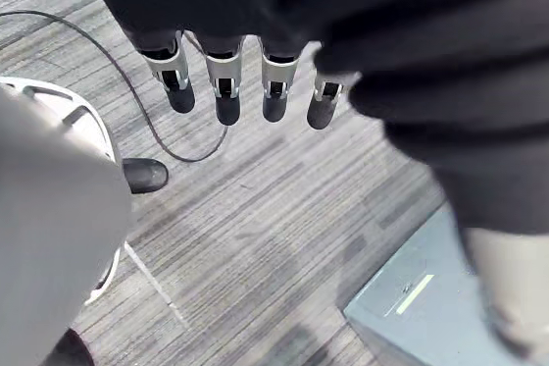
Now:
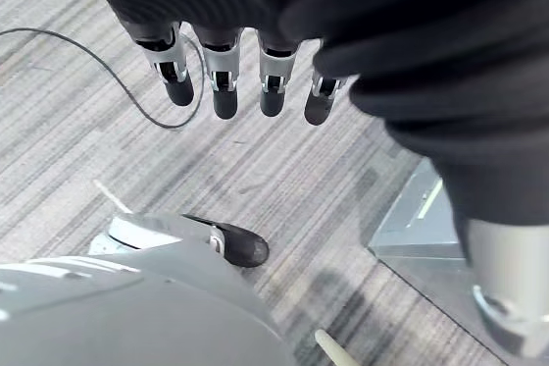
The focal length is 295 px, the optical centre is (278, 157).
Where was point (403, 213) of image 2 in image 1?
[383, 298]
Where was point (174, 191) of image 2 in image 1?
[173, 226]
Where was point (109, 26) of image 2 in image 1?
hidden
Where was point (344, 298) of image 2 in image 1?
[310, 352]
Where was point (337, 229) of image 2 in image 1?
[318, 288]
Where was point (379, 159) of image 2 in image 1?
[371, 228]
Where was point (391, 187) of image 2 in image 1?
[374, 256]
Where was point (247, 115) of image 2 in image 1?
[259, 160]
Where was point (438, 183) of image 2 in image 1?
[423, 288]
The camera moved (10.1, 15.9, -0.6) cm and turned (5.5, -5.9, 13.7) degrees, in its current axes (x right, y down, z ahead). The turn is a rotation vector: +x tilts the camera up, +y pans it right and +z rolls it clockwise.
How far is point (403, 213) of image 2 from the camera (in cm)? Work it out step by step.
Same point in image 1: (383, 298)
Lens distortion: small
Corrected for the turn = (383, 298) rotated by (-5.5, 5.9, -13.7) degrees = (463, 306)
Disparity in y = 306 - 213 = 93 px
Pixels from centre = 306 - 157 = 149 px
Depth = (focal length * move down - pixels from centre * move ahead) / disparity = (295 * 15.9 - 149 * (-0.6)) / 93 = (4690.5 - (-89.4)) / 93 = 4779.9 / 93 = 51.4 cm
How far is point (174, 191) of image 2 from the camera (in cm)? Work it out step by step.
Same point in image 1: (173, 226)
Lens distortion: small
Corrected for the turn = (173, 226) rotated by (-5.5, 5.9, -13.7) degrees = (226, 274)
Disparity in y = 274 - 191 = 83 px
Pixels from centre = 274 - 157 = 117 px
Depth = (focal length * move down - pixels from centre * move ahead) / disparity = (295 * 15.9 - 117 * (-0.6)) / 83 = (4690.5 - (-70.2)) / 83 = 4760.7 / 83 = 57.4 cm
